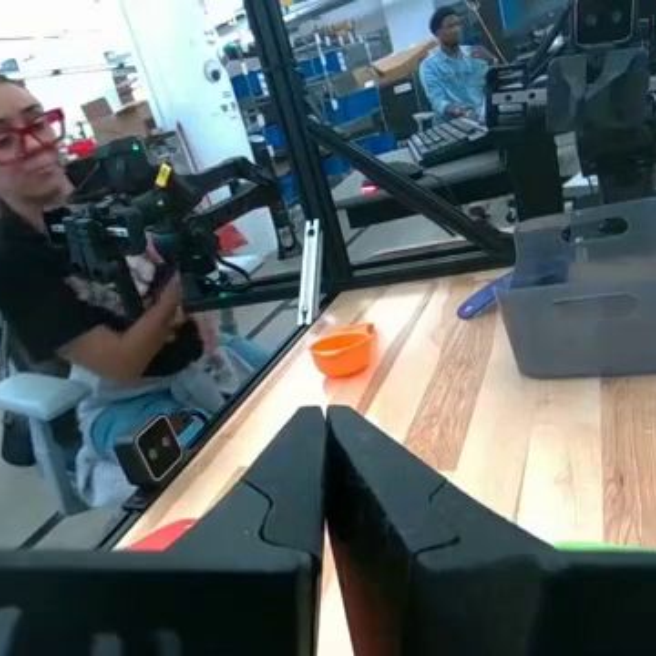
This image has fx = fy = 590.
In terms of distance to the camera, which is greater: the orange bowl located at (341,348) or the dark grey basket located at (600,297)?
The orange bowl

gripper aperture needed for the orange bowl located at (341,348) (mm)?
62 mm

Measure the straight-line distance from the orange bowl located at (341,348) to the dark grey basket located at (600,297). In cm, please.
22.7 cm

